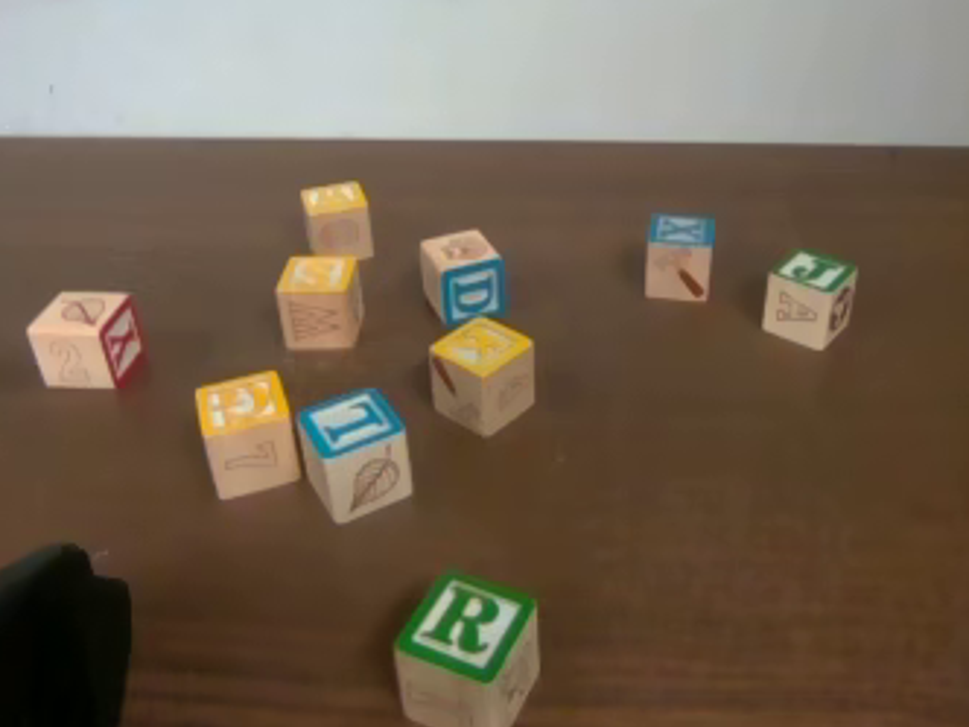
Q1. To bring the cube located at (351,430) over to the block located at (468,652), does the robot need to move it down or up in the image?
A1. down

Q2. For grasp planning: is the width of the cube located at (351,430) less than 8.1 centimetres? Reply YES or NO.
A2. YES

